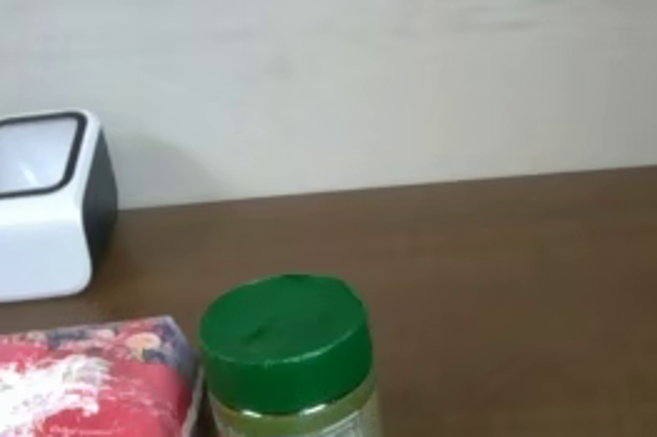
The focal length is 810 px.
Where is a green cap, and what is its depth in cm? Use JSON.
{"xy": [286, 338], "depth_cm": 30.2}
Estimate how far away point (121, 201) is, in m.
0.643
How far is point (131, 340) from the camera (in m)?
0.362
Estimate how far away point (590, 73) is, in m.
0.587
